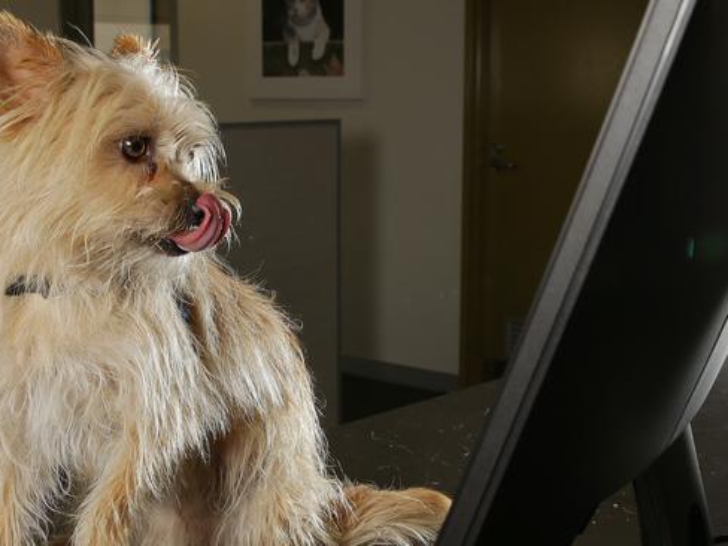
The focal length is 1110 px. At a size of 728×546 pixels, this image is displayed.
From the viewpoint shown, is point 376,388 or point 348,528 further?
point 376,388

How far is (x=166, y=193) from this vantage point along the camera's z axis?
575mm

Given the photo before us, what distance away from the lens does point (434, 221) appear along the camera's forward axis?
507cm

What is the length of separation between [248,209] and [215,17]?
3.82 m

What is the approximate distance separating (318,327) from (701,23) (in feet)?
6.13

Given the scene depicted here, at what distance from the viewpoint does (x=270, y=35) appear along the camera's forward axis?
5490mm

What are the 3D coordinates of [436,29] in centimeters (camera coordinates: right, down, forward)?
(32, -109, 493)

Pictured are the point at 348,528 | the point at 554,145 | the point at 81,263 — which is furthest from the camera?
the point at 554,145

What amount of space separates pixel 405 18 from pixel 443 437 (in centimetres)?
404

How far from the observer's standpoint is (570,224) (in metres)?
0.43

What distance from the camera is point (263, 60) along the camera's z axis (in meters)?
5.55

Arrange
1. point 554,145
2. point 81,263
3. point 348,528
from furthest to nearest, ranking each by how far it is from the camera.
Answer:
point 554,145 → point 348,528 → point 81,263

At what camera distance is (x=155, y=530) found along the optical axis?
0.64 m

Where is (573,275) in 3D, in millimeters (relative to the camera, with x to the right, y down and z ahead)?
(82, 1, 431)

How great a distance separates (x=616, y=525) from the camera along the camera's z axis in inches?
36.8

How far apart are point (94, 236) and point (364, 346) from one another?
4838 millimetres

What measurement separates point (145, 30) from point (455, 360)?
219 cm

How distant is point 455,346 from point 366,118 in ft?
3.78

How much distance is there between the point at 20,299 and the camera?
59 centimetres

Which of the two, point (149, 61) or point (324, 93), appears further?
point (324, 93)

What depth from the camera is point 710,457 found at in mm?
1156

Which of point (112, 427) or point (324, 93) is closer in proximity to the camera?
point (112, 427)

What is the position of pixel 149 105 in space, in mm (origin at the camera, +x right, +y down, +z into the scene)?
(-114, -90, 598)
